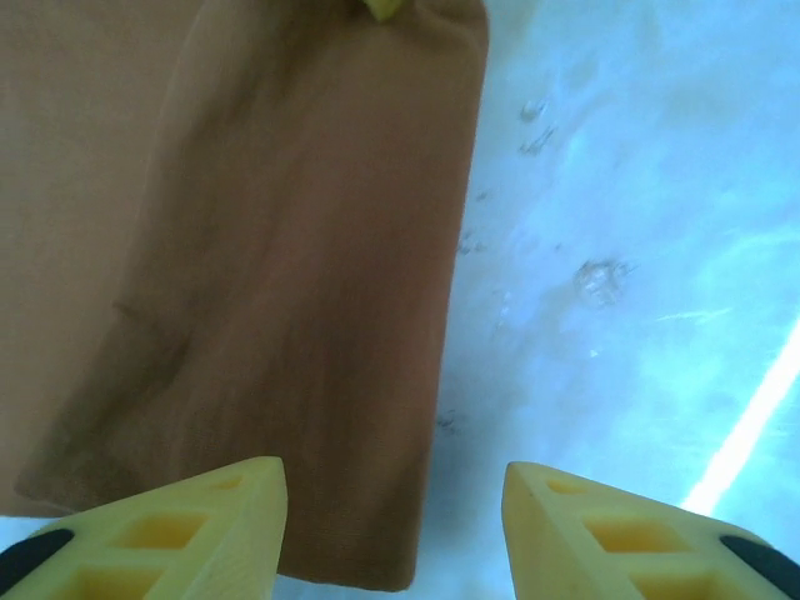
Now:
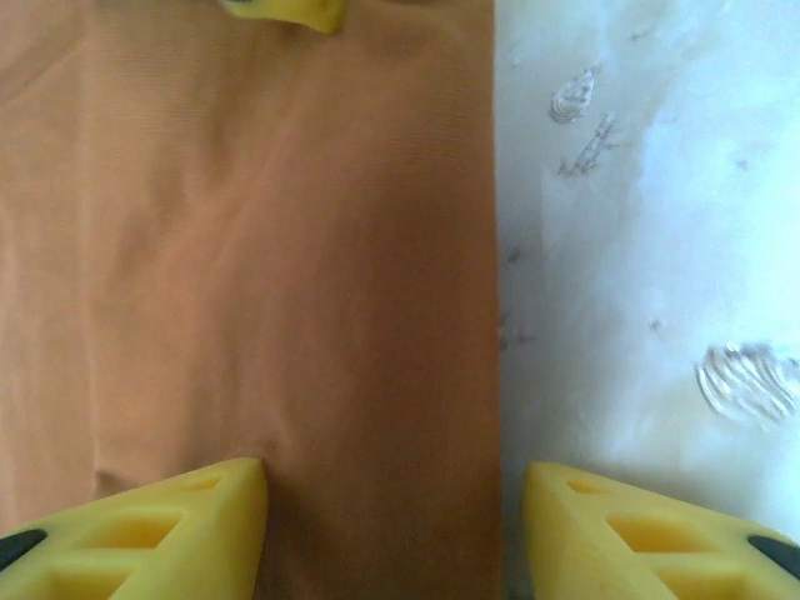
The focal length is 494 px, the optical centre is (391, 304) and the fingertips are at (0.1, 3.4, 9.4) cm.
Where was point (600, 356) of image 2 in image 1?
[522, 263]
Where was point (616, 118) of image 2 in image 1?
[557, 127]
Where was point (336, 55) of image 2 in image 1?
[382, 39]
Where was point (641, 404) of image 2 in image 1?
[541, 295]
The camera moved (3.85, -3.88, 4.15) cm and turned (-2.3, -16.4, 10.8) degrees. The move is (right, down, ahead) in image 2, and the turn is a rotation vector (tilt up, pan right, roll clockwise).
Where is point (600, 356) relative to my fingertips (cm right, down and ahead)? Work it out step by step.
Match in image 1: (522, 263)
Lens distortion: small
With the camera's turn undone = (522, 263) rotated by (2.3, 16.4, -10.8) degrees = (677, 195)
Shift in y = 195 - 356 = -161 px
Pixels from centre = 195 - 304 = -109 px
Depth = (focal length × move down - pixels from centre × move ahead) / shift = (494 × (-3.88) - (-109) × 4.15) / (-161) = (-1916.72 - (-452.35)) / (-161) = -1464.37 / (-161) = 9.1 cm
Right of the camera = (x - centre x) × depth / focal length = (600 - 391) × 9.1 / 494 = 3.8 cm
Down from the camera = (y - centre y) × depth / focal length = (356 - 304) × 9.1 / 494 = 1.0 cm
Offset = (right, down, depth) - fingertips = (3.8, 1.0, 9.1) - (0.1, 3.4, 9.4) = (3.7, -2.4, -0.3) cm
Would closing now pinch that exact spot? no
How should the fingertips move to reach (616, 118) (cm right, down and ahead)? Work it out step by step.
Match in image 1: (557, 127)
Lens distortion: small
With the camera's turn undone = (557, 127) rotated by (2.3, 16.4, -10.8) degrees = (693, 29)
Shift in y = 29 - 118 = -89 px
Pixels from centre = 29 - 304 = -275 px
Depth = (focal length × move down - pixels from centre × move ahead) / shift = (494 × (-3.88) - (-275) × 4.15) / (-89) = (-1916.72 - (-1141.25)) / (-89) = -775.47 / (-89) = 8.7 cm
Right of the camera = (x - centre x) × depth / focal length = (616 - 391) × 8.7 / 494 = 4.0 cm
Down from the camera = (y - centre y) × depth / focal length = (118 - 304) × 8.7 / 494 = -3.3 cm
Offset = (right, down, depth) - fingertips = (4.0, -3.3, 8.7) - (0.1, 3.4, 9.4) = (3.9, -6.7, -0.7) cm
Would closing now pinch that exact spot? no
